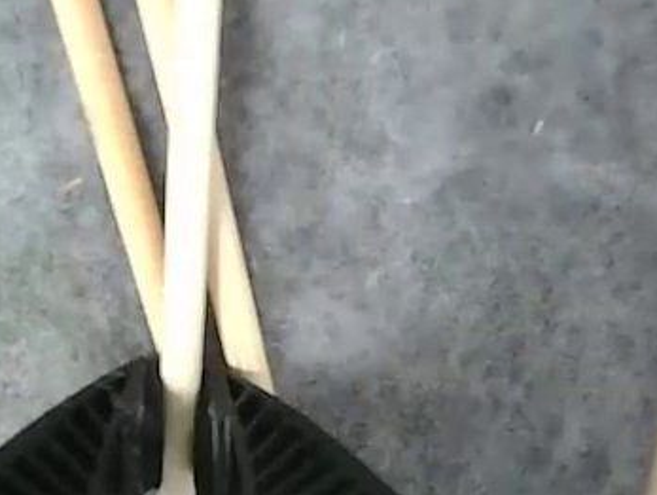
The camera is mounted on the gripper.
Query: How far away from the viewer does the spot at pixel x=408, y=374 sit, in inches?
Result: That's 5.2in.
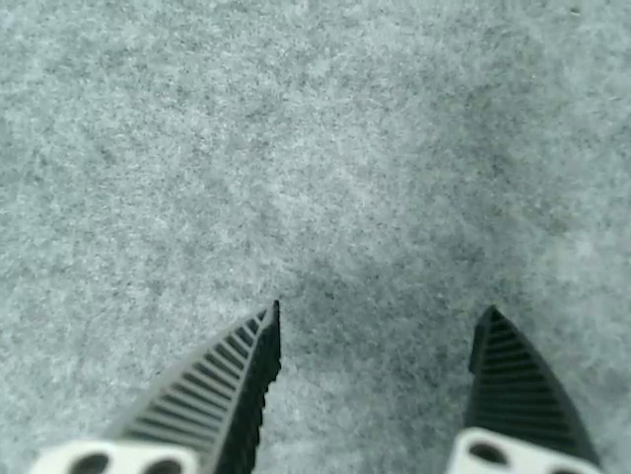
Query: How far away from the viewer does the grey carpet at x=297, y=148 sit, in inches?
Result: That's 5.9in.
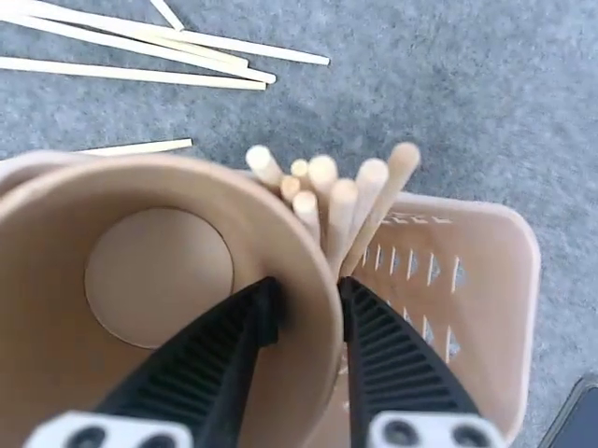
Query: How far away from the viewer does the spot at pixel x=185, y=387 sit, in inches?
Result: That's 3.4in.
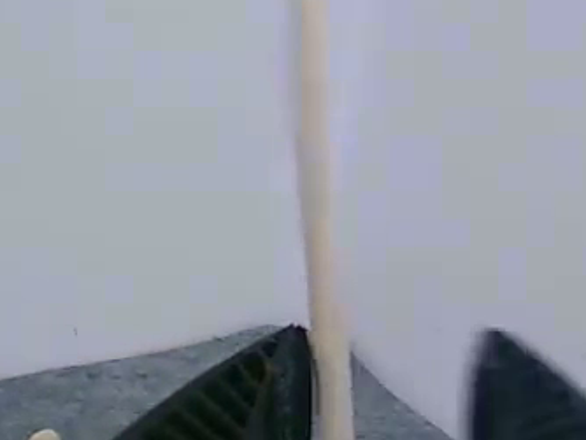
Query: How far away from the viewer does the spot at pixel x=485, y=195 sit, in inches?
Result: That's 18.8in.
